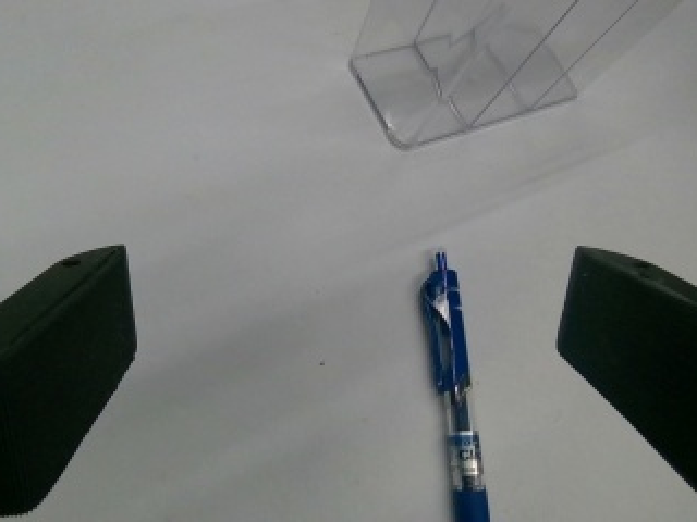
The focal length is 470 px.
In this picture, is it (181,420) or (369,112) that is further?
(369,112)

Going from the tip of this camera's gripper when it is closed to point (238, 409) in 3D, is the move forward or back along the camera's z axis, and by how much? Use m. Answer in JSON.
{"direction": "forward", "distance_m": 0.060}

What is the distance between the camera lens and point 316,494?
0.555ft

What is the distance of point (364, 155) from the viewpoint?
228mm

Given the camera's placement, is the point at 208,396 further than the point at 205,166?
No

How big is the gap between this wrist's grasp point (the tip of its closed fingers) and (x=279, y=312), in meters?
0.085

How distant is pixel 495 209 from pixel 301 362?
12.3cm

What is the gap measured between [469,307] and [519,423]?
5.1 centimetres

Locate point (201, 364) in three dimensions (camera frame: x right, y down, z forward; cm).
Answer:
(-5.5, 3.9, 17.4)

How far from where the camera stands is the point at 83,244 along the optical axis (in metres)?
0.177

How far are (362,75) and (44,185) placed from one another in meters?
0.158

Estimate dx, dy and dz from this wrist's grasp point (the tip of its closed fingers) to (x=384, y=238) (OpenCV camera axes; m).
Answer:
(0.014, -0.012, 0.103)

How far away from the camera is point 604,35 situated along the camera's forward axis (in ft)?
0.708

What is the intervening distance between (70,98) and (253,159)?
0.083 meters

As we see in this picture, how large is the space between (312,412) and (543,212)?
154 mm

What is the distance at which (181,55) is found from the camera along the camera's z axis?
22.0cm

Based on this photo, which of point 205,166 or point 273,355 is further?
point 205,166

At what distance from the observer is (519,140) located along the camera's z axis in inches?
10.23

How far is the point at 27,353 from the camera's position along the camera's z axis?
0.062 meters

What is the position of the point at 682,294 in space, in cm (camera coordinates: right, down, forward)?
(5.3, 0.5, 7.8)

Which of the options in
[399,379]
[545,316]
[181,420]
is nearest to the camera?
[181,420]

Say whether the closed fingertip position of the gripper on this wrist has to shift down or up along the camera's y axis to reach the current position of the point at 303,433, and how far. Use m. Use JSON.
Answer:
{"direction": "down", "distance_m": 0.062}

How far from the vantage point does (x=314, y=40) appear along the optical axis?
246 millimetres

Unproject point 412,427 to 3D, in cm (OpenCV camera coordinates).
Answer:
(2.5, 6.5, 18.7)

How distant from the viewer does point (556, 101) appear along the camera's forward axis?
275 millimetres

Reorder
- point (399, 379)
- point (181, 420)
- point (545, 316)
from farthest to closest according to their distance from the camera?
1. point (545, 316)
2. point (399, 379)
3. point (181, 420)

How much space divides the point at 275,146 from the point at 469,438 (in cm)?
14.8
